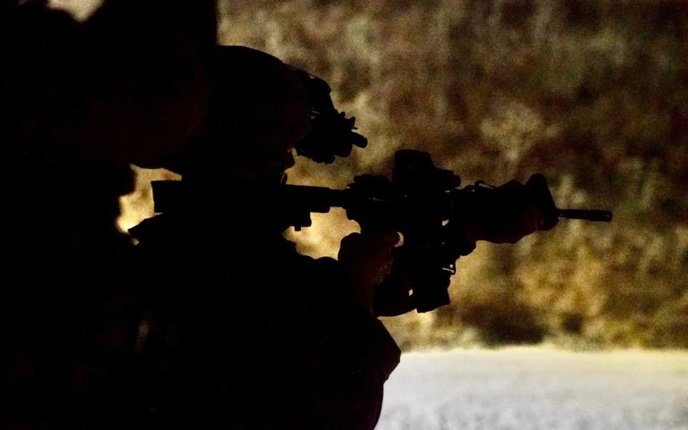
- What is the real-world size of the assault rifle at (396, 211) at its longest?
- 0.82 m.
- What depth would a depth sensor at the camera report for the assault rifle at (396, 211)?
- 1.40 m.
